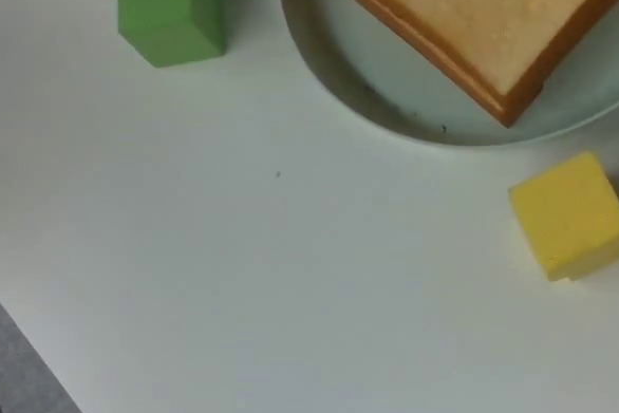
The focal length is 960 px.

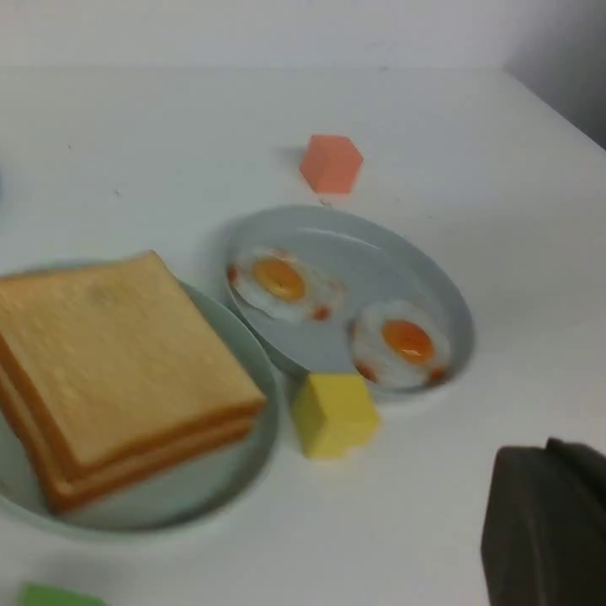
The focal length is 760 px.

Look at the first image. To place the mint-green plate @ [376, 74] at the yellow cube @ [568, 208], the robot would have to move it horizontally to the right in the image.
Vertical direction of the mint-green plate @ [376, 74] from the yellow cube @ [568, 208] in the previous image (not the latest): up
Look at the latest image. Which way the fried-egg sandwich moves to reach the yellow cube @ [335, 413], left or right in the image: right.
